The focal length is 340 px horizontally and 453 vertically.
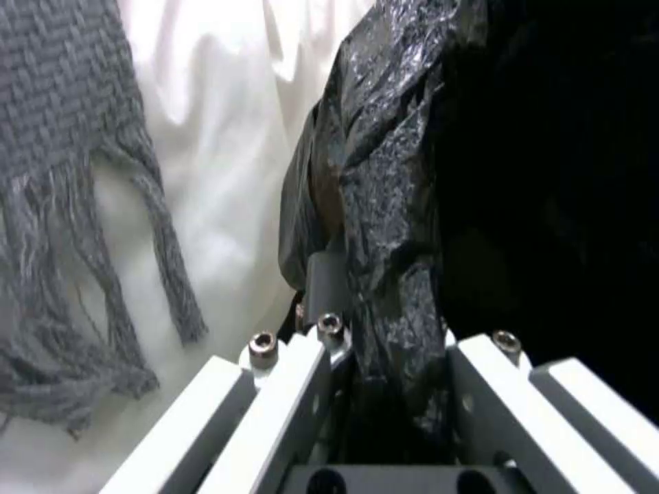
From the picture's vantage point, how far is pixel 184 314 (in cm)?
18.0

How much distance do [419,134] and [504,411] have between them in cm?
5.8

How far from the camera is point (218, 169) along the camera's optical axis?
0.193 meters

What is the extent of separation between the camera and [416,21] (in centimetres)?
10.3

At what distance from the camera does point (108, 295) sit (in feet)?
0.512

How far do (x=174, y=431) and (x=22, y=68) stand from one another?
13.8 cm

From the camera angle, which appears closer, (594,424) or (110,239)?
(594,424)

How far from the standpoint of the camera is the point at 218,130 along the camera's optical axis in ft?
0.626

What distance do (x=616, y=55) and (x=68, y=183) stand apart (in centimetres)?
22.7

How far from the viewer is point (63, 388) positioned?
0.463 ft

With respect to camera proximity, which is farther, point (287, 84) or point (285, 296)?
point (285, 296)

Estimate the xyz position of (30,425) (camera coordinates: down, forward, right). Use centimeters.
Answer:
(5.5, 13.7, -12.2)

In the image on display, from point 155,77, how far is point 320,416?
0.146 m

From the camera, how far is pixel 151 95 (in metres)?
0.162

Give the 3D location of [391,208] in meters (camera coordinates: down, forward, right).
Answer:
(-0.008, 0.095, 0.018)

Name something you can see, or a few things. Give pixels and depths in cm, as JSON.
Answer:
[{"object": "crinkled black bag", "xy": [390, 206], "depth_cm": 9.5}, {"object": "grey fringed throw", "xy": [62, 171], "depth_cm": 14.0}]

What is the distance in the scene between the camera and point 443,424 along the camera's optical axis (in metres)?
0.088

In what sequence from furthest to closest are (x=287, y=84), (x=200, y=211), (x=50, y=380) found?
1. (x=287, y=84)
2. (x=200, y=211)
3. (x=50, y=380)
